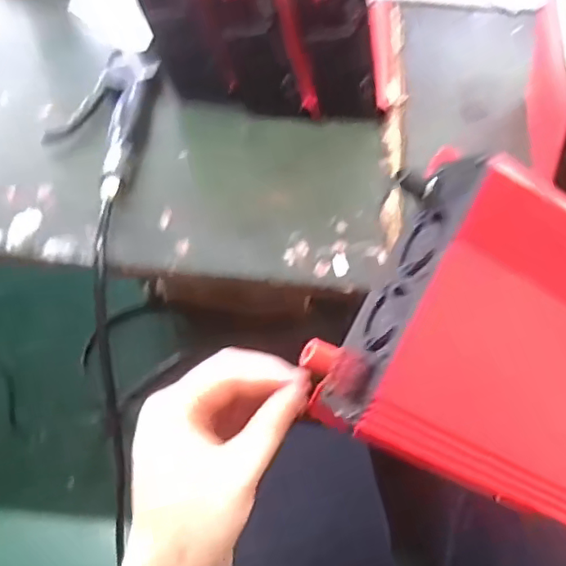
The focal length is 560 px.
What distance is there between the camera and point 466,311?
263 mm

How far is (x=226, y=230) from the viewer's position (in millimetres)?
464

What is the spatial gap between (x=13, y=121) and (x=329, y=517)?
470 mm

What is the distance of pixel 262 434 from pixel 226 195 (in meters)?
0.251

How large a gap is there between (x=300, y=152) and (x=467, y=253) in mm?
272

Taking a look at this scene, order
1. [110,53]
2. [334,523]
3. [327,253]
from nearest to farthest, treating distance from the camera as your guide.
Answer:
[327,253]
[334,523]
[110,53]

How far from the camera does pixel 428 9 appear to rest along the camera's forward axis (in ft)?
2.010

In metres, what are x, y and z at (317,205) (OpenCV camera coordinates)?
(0.030, -0.066, 0.478)

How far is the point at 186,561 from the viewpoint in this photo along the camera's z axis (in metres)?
0.259

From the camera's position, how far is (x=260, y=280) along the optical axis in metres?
0.441

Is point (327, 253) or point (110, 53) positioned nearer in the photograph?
point (327, 253)

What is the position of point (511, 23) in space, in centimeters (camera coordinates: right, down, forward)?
(25.9, -29.4, 63.1)

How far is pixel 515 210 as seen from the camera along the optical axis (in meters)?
0.261

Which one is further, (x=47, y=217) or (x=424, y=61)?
(x=424, y=61)

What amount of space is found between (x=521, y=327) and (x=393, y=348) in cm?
6.6

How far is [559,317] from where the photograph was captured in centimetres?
27.3

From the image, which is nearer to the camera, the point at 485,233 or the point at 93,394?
the point at 485,233

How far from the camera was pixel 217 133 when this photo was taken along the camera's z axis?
50.1 cm

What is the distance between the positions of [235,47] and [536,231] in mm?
315

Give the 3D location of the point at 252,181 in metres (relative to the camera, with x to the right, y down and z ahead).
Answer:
(-0.027, -0.089, 0.487)

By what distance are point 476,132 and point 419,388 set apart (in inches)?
14.94

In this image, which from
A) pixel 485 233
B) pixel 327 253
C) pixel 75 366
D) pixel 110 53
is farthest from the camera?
pixel 75 366

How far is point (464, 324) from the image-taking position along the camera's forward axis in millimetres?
263
